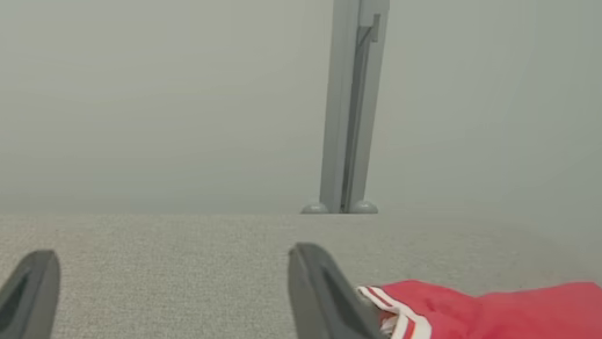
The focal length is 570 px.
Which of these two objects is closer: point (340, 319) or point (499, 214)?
point (340, 319)

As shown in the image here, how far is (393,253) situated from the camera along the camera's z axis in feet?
1.557

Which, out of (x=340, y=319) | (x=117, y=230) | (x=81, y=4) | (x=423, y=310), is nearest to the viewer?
(x=340, y=319)

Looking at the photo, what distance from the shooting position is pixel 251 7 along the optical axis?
75.0cm

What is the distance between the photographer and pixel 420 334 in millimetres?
274

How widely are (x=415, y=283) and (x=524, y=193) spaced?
0.571 meters

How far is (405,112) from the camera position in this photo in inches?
32.68

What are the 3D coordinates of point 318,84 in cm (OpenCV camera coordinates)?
(1.9, -11.3, 80.0)

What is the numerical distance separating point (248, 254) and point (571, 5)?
1.881 ft

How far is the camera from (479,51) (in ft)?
2.662

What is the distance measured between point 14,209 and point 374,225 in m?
0.572

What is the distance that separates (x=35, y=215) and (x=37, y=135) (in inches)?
12.80

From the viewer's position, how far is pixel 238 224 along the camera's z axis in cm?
49.9

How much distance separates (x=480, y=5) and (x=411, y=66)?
0.345 ft

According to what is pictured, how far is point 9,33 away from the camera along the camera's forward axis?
0.716 m

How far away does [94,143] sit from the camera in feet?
2.581

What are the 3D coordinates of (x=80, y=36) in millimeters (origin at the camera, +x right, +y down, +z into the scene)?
(-291, -179, 731)

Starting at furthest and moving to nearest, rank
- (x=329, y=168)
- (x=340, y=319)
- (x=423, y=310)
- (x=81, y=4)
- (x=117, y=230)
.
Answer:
(x=329, y=168) > (x=81, y=4) > (x=117, y=230) > (x=423, y=310) > (x=340, y=319)

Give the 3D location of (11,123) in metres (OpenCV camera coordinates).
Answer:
(-0.412, -0.069, 0.760)

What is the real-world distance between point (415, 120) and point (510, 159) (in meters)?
0.149

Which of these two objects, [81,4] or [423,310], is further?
[81,4]

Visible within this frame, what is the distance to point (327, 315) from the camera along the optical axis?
0.091m

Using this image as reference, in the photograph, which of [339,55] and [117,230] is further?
[339,55]
